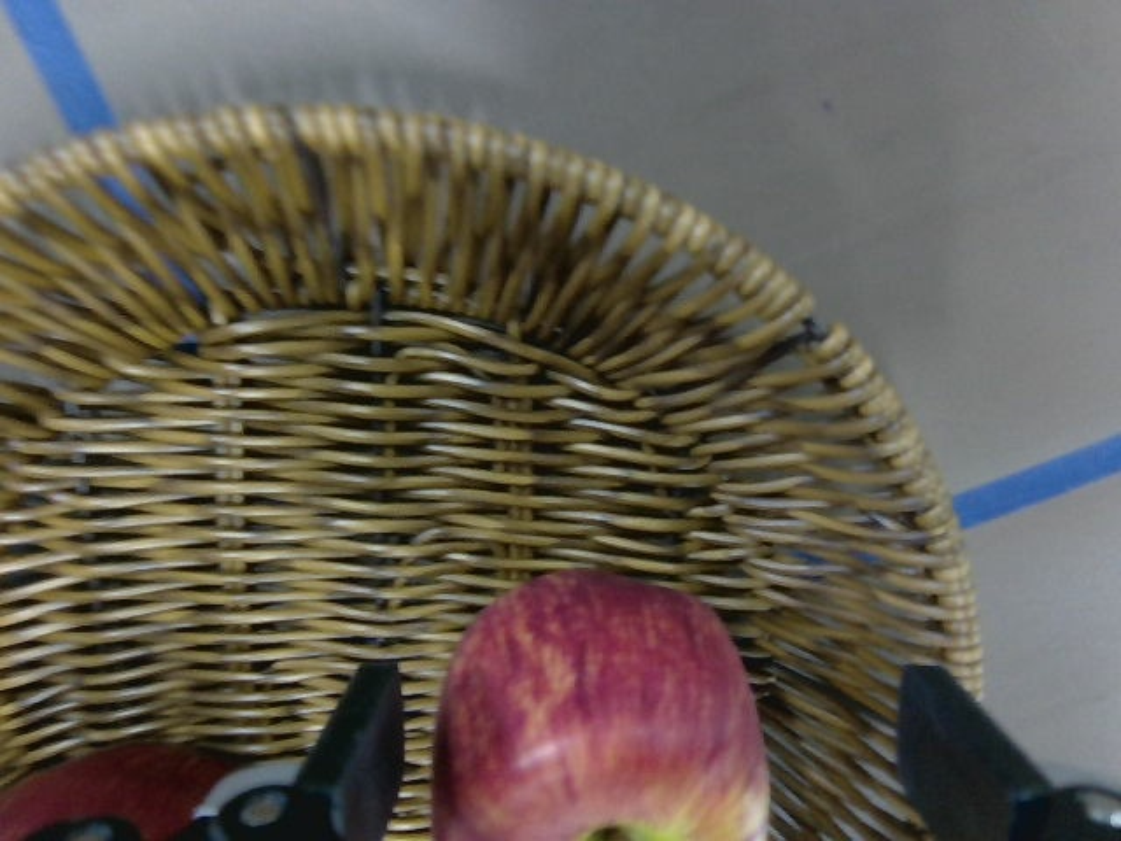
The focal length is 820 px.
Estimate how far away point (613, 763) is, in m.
0.146
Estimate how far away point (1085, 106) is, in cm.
17.9
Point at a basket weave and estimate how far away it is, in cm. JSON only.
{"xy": [352, 368], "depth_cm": 18.9}
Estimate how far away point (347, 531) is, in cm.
20.3
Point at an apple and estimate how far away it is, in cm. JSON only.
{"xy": [598, 719], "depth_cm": 14.8}
